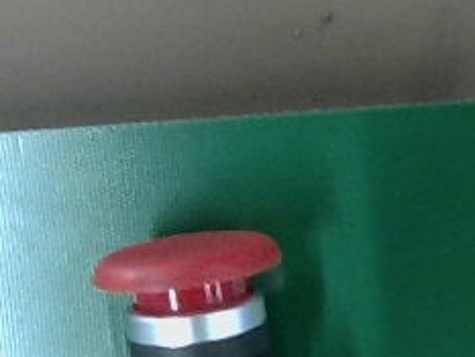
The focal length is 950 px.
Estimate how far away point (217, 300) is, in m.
0.204
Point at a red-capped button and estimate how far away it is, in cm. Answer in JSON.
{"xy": [180, 272], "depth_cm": 19.9}
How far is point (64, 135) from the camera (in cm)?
21.8
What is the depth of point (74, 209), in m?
0.220
